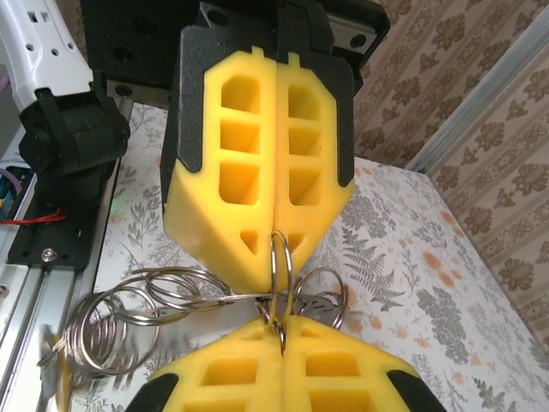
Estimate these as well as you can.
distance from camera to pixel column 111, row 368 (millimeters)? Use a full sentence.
Looking through the camera, pixel column 111, row 368 is about 308 mm away.
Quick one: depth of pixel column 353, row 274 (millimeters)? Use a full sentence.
Looking through the camera, pixel column 353, row 274 is about 517 mm away.
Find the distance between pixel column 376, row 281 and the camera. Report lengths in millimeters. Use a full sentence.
Along the camera's viewing axis, pixel column 376, row 281 is 525 mm out.
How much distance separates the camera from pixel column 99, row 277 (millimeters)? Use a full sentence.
Measured from the camera, pixel column 99, row 277 is 361 mm away.
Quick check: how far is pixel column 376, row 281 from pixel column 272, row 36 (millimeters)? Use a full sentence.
The direct distance between pixel column 376, row 281 and pixel column 272, row 36 works out to 485 mm.
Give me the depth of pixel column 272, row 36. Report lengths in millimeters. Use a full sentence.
Pixel column 272, row 36 is at a depth of 98 mm.
